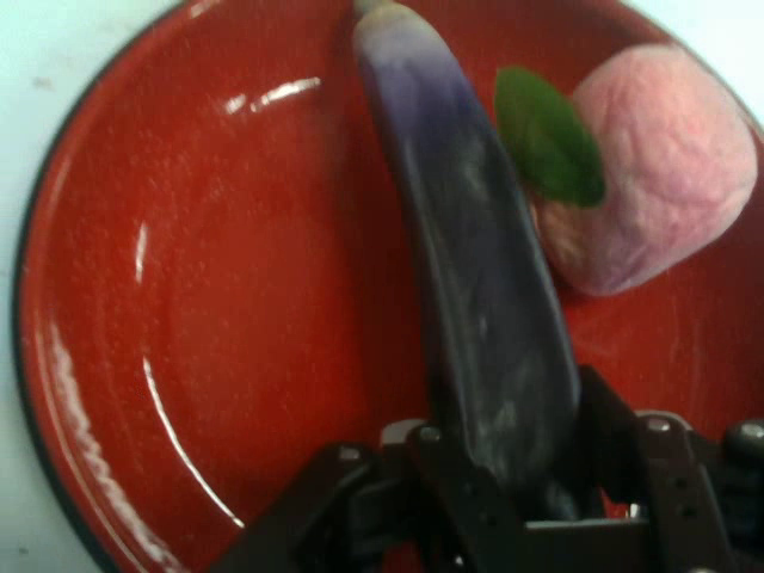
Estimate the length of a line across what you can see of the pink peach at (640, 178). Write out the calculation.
True span ≈ 6.0 cm
Edges: (575, 91), (696, 253)
Apparent span = √((696 − 575)² + (253 − 91)²) = 202 px
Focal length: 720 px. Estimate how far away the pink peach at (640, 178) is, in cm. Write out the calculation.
Depth = focal length × true span / apparent span = 720 × 6.0 / 202 = 21.4 cm
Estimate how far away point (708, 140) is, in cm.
20.2
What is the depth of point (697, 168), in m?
0.200
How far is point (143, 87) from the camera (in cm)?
22.7
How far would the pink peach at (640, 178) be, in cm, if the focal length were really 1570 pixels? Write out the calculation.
Depth = focal length × true span / apparent span = 1570 × 6.0 / 202 = 46.6 cm
